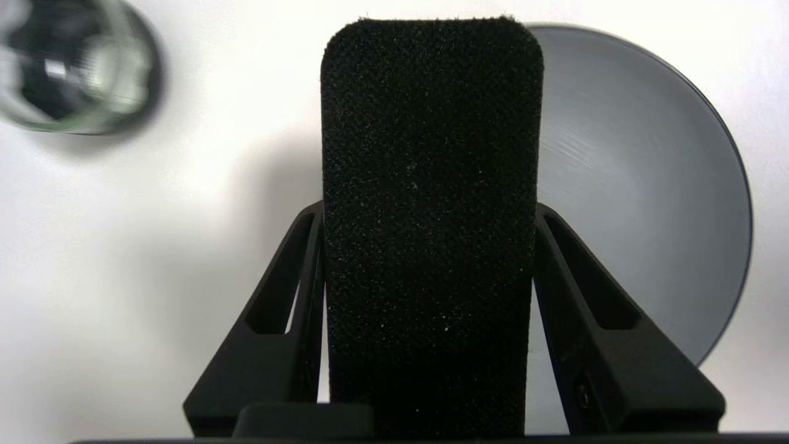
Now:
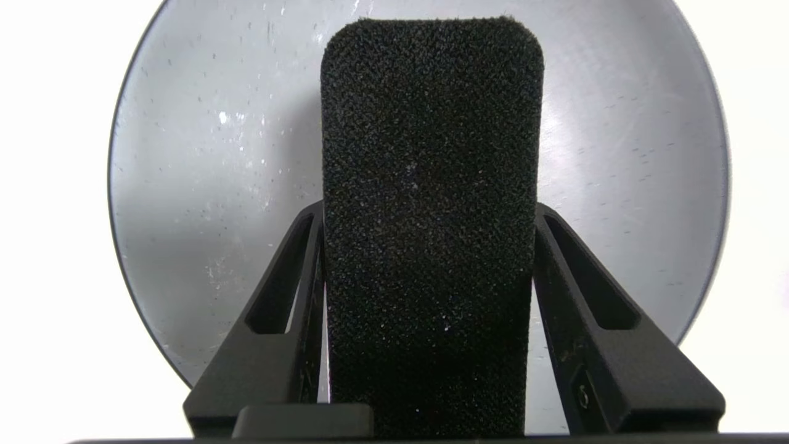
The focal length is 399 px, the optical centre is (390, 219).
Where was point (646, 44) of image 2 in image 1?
[699, 137]
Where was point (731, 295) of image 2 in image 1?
[751, 315]
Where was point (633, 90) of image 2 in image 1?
[687, 165]
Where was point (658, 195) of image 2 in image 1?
[701, 238]
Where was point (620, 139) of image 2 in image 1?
[675, 197]
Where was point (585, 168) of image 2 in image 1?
[648, 215]
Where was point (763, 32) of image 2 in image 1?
[776, 130]
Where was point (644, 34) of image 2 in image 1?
[698, 130]
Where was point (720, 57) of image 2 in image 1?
[747, 144]
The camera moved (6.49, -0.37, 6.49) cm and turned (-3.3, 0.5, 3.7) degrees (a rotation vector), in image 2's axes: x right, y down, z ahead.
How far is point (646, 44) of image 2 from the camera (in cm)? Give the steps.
In image 1: (699, 137)
Lens distortion: small
Without the rotation = (699, 137) rotated by (3.3, -0.5, -3.7) degrees = (691, 93)
Shift in y = 93 - 44 = 49 px
Pixels from centre = 93 - 219 = -126 px
Depth = (focal length · move down - pixels from centre · move ahead) / shift = (399 · (-0.37) - (-126) · 6.49) / 49 = (-147.63 - (-817.74)) / 49 = 670.11 / 49 = 13.7 cm
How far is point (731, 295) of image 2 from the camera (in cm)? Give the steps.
In image 1: (751, 315)
Lens distortion: small
Without the rotation = (751, 315) rotated by (3.3, -0.5, -3.7) degrees = (746, 268)
Shift in y = 268 - 295 = -27 px
Pixels from centre = 268 - 219 = 49 px
Depth = (focal length · move down - pixels from centre · move ahead) / shift = (399 · (-0.37) - 49 · 6.49) / (-27) = (-147.63 - 318.01) / (-27) = -465.64 / (-27) = 17.2 cm
